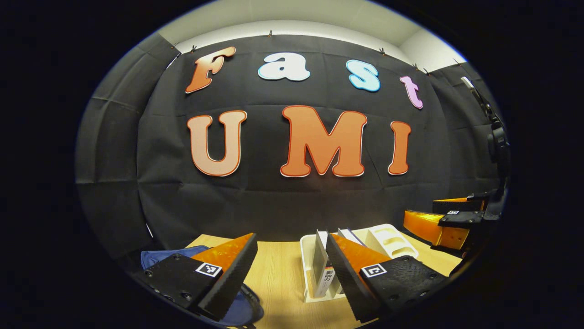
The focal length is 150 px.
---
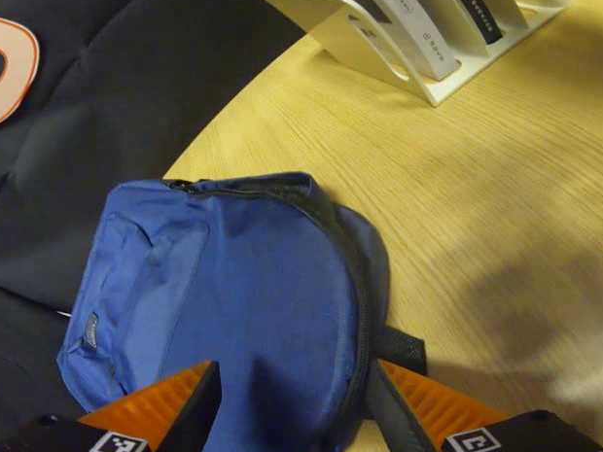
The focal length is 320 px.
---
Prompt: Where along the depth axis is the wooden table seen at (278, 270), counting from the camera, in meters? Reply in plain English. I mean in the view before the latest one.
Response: 0.46 m from the camera.

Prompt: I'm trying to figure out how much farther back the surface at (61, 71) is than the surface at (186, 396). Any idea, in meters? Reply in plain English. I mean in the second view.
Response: Around 0.29 m deeper.

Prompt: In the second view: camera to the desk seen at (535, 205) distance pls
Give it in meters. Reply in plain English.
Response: The camera is 0.19 m from the desk seen at (535, 205).

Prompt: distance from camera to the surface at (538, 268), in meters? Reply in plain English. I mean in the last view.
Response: Maybe 0.17 m.

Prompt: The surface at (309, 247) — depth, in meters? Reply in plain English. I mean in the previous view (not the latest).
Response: 0.45 m or so.

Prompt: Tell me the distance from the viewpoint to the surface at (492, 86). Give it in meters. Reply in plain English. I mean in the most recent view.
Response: Around 0.25 m.

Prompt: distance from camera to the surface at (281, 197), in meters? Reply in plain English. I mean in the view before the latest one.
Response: It's 0.64 m away.

